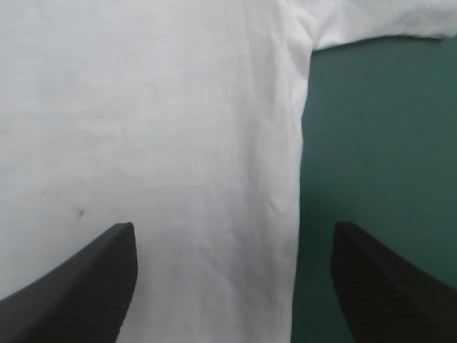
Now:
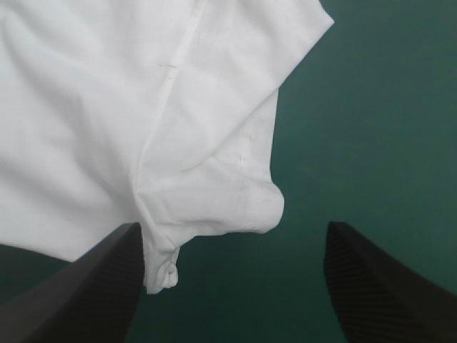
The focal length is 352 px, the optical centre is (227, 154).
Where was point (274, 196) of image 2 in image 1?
out of view
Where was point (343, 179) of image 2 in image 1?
out of view
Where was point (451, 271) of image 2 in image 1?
out of view
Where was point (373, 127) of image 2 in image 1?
out of view
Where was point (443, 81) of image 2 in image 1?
out of view
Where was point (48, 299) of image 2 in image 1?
on the gripper
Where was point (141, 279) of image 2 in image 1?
on the gripper
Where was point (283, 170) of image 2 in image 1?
out of view
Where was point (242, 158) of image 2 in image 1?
out of view
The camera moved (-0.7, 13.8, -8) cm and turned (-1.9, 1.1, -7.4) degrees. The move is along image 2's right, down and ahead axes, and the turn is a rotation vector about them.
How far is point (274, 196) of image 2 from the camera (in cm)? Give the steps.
Same point in image 1: out of view, so can't triangulate
Depth by eye ≈ 23.7 cm
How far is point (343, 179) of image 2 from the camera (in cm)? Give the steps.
Same point in image 1: out of view, so can't triangulate
Depth by eye ≈ 24.6 cm
